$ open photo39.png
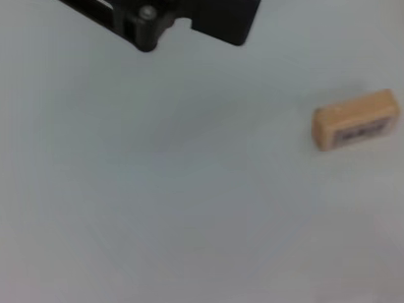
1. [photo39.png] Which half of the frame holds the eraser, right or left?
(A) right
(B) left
A
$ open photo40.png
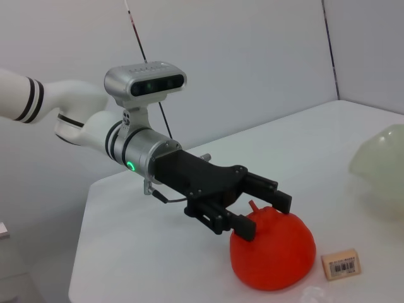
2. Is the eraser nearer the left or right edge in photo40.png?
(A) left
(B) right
B
